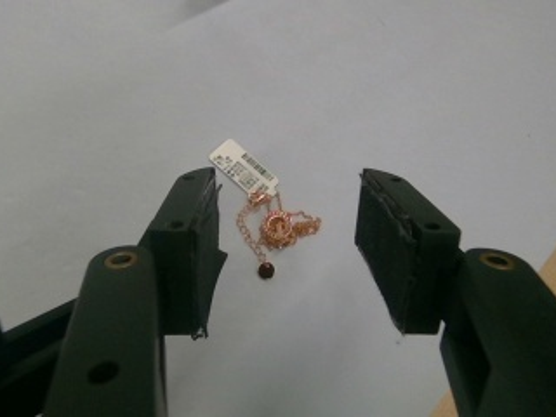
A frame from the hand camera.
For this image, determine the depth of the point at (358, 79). 0.203m
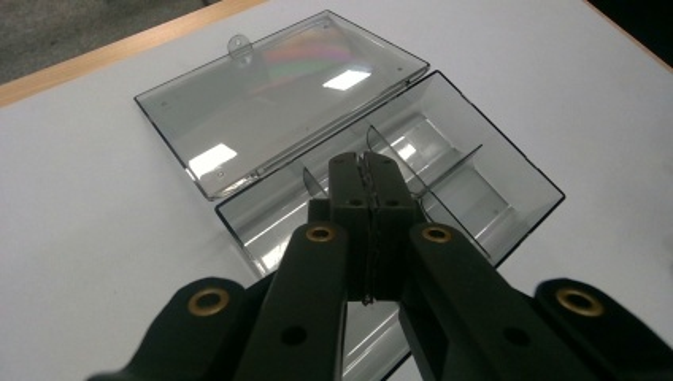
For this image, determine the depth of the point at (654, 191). 0.294m
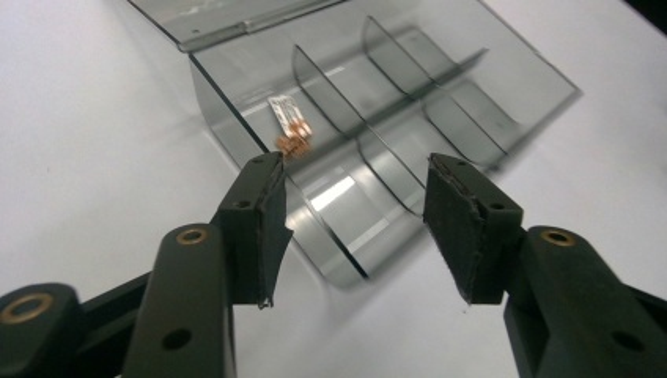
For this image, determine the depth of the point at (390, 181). 0.196m
